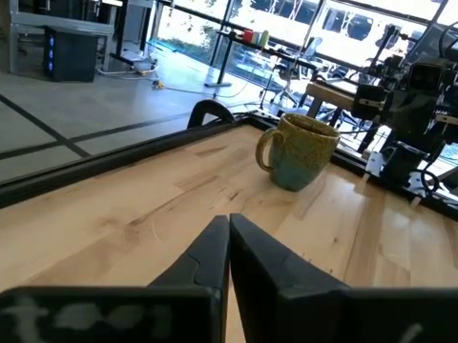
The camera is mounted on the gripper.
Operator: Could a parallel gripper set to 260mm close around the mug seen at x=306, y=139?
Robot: Yes.
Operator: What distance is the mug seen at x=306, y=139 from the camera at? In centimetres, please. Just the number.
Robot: 46.8
